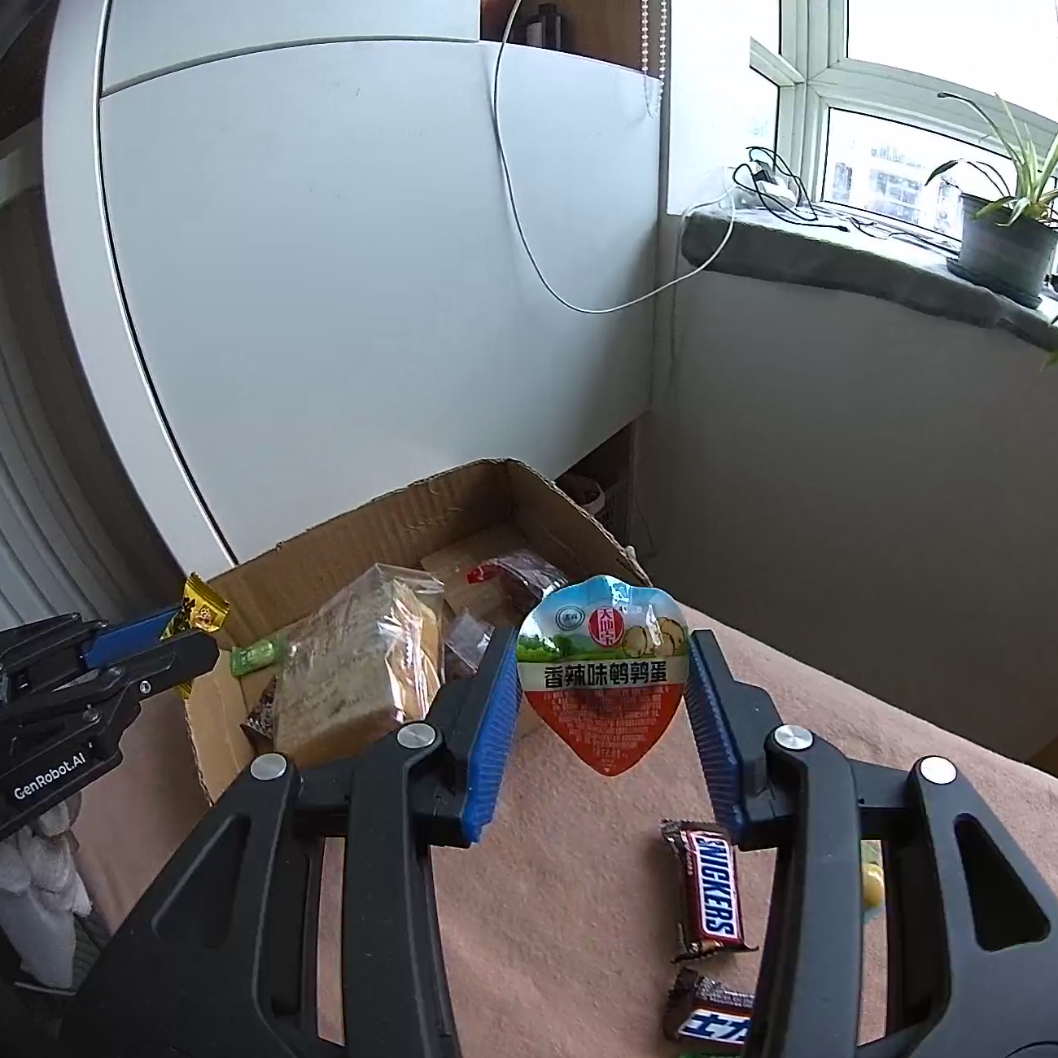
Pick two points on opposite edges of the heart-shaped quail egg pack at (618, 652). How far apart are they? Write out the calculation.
Real span ~ 4.2 cm
Endpoints: (546, 723), (673, 599)
Span in the image = sqrt((673 - 546)**2 + (723 - 599)**2) = 177 px
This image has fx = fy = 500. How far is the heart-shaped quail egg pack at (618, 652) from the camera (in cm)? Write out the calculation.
Distance from the camera = focal length * real span / span in the image = 500 * 4.2 / 177 = 11.9 cm
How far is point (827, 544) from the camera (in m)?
0.70
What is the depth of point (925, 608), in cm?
63.6
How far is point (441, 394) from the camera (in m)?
0.44
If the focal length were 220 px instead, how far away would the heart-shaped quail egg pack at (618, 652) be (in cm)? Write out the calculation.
Distance from the camera = focal length * real span / span in the image = 220 * 4.2 / 177 = 5.2 cm
